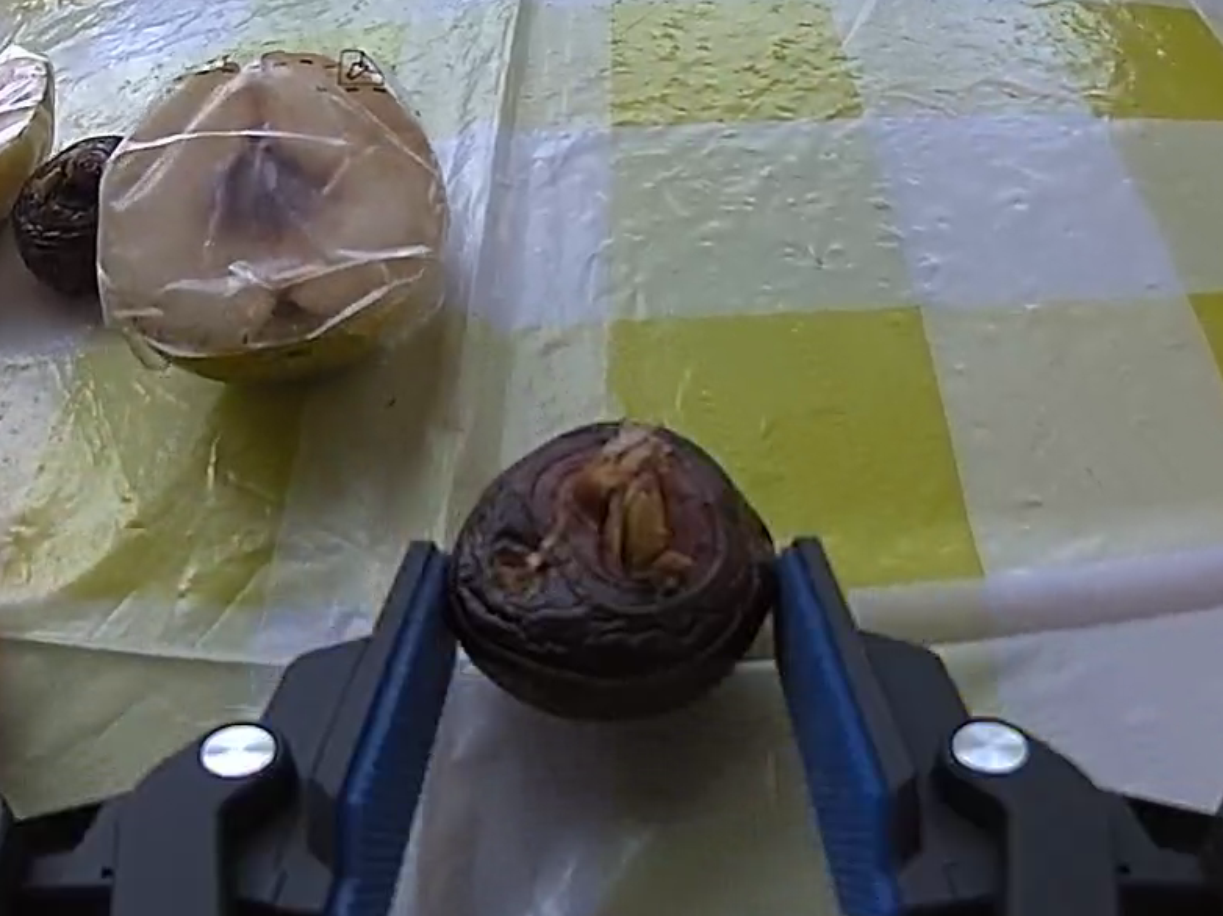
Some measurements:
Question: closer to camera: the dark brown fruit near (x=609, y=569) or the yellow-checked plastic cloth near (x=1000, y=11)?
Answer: the dark brown fruit

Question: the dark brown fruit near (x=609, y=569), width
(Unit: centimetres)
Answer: 3.7 cm

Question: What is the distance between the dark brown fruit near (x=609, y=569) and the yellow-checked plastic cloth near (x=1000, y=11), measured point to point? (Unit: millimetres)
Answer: 197 mm

